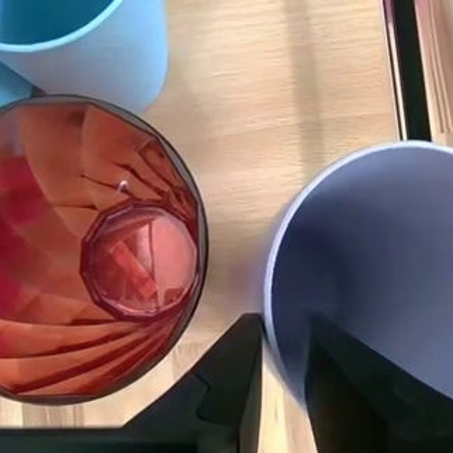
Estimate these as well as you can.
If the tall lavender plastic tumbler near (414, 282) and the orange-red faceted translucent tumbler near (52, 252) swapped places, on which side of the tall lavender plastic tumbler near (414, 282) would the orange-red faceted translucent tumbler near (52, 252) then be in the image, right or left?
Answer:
Right.
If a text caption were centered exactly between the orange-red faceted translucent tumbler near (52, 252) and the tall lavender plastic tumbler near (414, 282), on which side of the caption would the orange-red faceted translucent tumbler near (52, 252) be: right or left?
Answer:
Left.
